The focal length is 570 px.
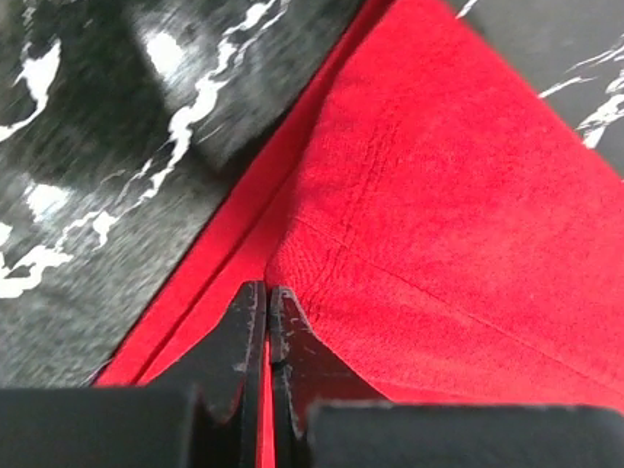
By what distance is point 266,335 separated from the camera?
0.368 ft

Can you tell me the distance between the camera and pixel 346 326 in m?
0.214

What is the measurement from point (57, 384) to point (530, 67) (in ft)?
0.622

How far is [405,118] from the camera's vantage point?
0.181 m

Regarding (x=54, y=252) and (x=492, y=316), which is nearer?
(x=54, y=252)

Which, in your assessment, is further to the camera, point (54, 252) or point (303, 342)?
point (54, 252)

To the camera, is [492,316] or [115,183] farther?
[492,316]

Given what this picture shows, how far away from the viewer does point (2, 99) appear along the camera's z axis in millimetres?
130

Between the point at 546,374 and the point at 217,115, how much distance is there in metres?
0.214

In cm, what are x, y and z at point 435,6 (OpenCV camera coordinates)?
(3.5, -6.5, 16.3)

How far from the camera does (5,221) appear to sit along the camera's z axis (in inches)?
5.78

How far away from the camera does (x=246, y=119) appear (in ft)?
0.524

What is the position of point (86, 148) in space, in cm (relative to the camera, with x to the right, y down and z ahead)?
(-5.9, -2.2, 14.5)

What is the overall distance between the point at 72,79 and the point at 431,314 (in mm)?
160

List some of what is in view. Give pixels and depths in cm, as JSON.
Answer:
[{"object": "red cloth", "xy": [493, 234], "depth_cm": 22.4}]

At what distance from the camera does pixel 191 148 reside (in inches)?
6.22

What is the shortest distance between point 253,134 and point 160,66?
0.034 metres

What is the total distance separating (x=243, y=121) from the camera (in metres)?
0.160
